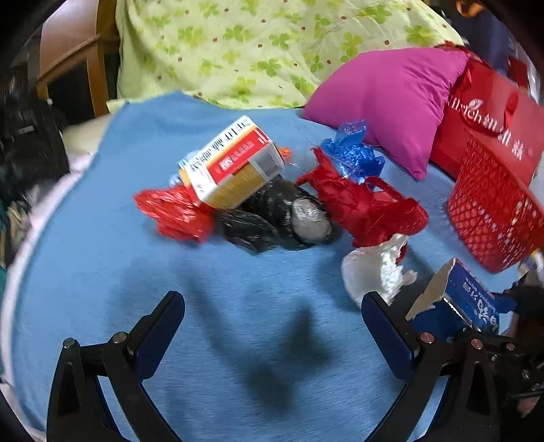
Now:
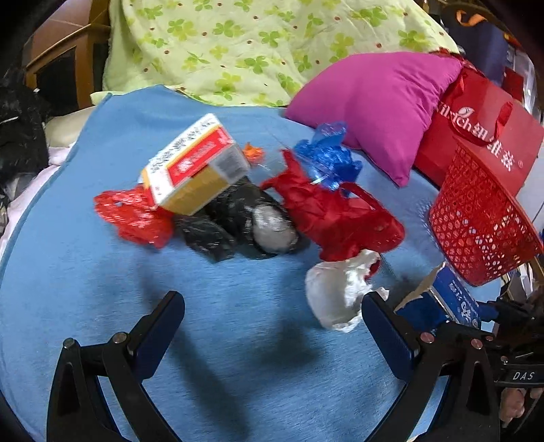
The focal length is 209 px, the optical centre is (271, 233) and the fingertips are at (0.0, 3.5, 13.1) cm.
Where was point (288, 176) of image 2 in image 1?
[321, 171]
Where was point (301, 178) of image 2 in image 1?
[333, 173]
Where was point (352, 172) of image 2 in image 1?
[375, 167]
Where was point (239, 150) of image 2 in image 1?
[276, 149]
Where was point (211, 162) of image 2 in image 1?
[252, 160]
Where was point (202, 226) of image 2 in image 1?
[247, 219]
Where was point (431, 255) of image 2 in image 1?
[451, 244]
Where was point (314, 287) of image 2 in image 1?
[350, 271]
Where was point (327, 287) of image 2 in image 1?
[362, 270]
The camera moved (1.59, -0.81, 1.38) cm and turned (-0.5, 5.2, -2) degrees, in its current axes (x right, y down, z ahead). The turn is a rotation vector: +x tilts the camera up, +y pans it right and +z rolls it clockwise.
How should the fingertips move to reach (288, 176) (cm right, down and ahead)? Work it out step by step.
In image 1: (321, 171)
Lens distortion: too large to triangulate
Depth by eye ≈ 15.6 cm
Right of the camera = (x - centre x) * depth / focal length = (288 - 271) * 15.6 / 209 = 1.3 cm
Down from the camera = (y - centre y) * depth / focal length = (176 - 233) * 15.6 / 209 = -4.3 cm
From the fingertips = (right, down, depth) - fingertips = (1.3, -4.3, 15.6) - (0.0, 3.5, 13.1) = (1.3, -7.8, 2.5) cm
Would closing now pinch that exact spot? no
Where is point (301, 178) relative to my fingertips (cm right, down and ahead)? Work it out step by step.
In image 1: (333, 173)
Lens distortion: too large to triangulate
Depth by eye ≈ 15.7 cm
Right of the camera = (x - centre x) * depth / focal length = (301 - 271) * 15.7 / 209 = 2.3 cm
Down from the camera = (y - centre y) * depth / focal length = (178 - 233) * 15.7 / 209 = -4.1 cm
From the fingertips = (right, down, depth) - fingertips = (2.3, -4.1, 15.7) - (0.0, 3.5, 13.1) = (2.3, -7.6, 2.6) cm
Would closing now pinch that exact spot? no
